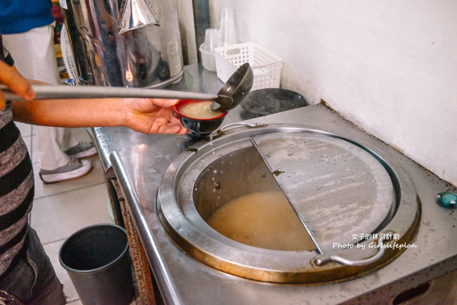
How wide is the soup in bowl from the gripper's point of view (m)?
About 0.12 m

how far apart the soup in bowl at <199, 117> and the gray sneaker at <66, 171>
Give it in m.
About 1.23 m

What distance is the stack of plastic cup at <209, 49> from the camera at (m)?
About 1.59 m

